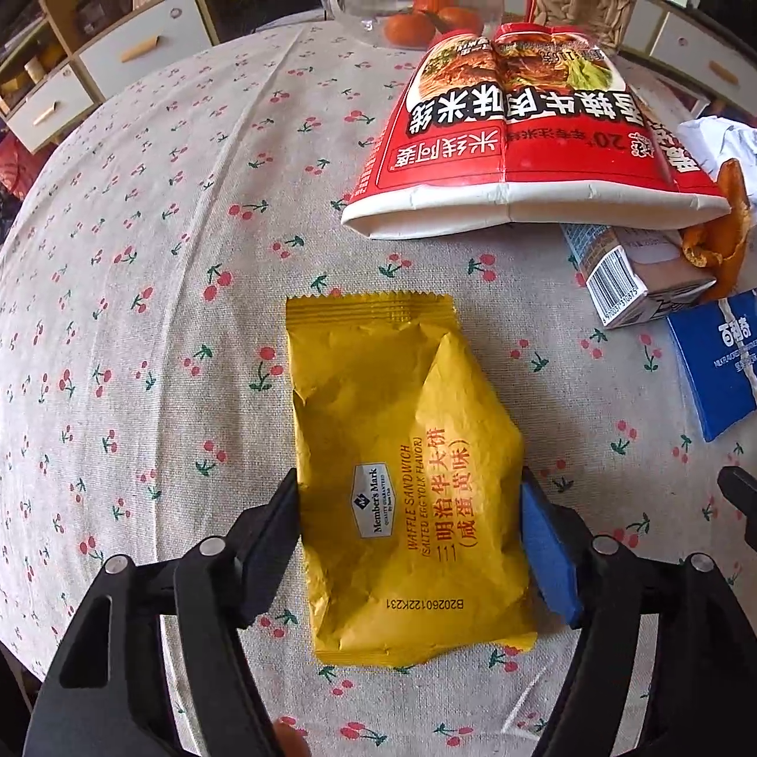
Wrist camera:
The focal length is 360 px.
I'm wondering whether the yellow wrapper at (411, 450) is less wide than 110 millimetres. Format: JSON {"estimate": true}
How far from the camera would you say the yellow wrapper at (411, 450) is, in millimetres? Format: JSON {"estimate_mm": 110}
